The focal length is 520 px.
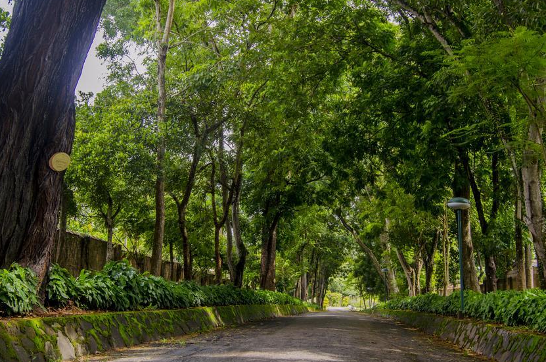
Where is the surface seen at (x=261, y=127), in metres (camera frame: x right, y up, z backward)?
(-0.36, 1.73, -16.89)

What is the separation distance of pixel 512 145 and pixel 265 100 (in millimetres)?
10709

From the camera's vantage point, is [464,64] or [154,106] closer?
[464,64]

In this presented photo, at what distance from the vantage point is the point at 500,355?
801 cm

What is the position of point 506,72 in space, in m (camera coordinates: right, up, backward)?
(3.18, 1.47, -7.16)

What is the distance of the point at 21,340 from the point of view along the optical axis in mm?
5692

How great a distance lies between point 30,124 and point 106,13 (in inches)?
595

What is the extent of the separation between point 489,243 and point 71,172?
11.9 meters

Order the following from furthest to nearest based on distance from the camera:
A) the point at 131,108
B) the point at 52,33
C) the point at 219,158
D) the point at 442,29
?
the point at 219,158, the point at 131,108, the point at 442,29, the point at 52,33

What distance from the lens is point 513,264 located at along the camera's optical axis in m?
22.1

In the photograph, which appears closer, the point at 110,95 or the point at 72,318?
the point at 72,318

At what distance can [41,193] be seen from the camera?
6984mm

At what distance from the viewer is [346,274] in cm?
6650

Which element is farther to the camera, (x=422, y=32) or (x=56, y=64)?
(x=422, y=32)

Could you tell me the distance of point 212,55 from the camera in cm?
1737

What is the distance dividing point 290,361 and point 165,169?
347 inches

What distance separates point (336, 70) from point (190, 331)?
772 cm

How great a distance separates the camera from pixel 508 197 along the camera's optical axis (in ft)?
50.1

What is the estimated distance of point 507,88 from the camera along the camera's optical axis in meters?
7.38

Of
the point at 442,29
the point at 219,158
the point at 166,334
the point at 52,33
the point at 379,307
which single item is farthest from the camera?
the point at 379,307

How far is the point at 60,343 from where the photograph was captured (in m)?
6.34

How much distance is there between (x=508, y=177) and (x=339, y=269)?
45983 mm

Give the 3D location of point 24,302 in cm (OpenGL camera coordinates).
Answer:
(-295, -144, -622)
